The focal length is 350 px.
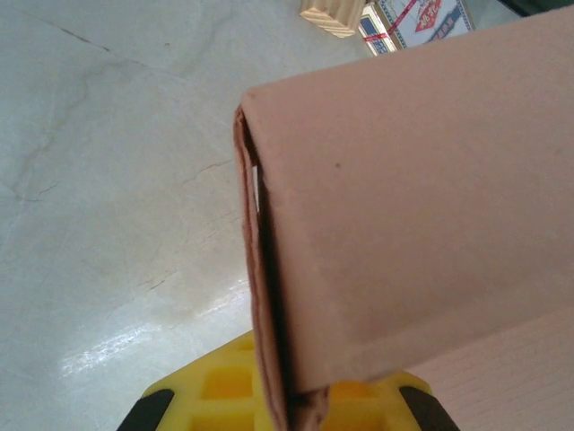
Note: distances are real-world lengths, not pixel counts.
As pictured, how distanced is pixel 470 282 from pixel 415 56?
42mm

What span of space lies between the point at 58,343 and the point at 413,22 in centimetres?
24.4

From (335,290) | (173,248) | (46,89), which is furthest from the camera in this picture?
(173,248)

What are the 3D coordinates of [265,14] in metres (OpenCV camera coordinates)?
(-0.008, -0.098, 0.171)

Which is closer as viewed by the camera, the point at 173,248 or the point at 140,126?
the point at 140,126

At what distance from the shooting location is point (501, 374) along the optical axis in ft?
0.470

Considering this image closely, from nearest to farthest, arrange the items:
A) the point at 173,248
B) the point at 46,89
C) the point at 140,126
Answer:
the point at 46,89, the point at 140,126, the point at 173,248

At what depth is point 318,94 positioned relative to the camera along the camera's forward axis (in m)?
0.063

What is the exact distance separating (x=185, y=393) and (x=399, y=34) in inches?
7.88

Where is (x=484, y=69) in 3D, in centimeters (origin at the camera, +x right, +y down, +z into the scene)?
(3.6, -2.6, 6.2)

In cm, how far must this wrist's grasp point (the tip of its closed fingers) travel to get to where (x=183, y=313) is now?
11.4

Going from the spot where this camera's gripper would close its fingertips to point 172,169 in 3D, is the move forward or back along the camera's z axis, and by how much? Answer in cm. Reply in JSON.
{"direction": "forward", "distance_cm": 7.6}

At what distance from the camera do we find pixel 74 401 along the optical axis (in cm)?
17.4

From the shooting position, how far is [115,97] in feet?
0.489

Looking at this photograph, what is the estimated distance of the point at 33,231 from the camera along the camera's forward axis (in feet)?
0.482

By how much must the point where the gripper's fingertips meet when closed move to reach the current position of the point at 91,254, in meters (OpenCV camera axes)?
(-0.088, -0.018, 0.068)

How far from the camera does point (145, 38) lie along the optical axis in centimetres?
14.9

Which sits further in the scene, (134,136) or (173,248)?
(173,248)

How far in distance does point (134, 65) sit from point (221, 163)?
0.058 meters

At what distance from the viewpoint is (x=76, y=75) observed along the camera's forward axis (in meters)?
0.141

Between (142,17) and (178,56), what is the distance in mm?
20

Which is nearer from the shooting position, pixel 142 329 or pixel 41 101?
pixel 41 101

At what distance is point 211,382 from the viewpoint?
0.068m

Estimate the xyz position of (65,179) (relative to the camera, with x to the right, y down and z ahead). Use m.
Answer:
(-0.092, -0.016, 0.148)

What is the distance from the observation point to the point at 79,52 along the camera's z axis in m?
0.139

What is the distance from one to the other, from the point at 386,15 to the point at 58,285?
20.8 centimetres

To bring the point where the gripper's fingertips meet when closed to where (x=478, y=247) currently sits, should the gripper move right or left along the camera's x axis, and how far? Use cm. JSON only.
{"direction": "right", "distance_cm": 2.7}
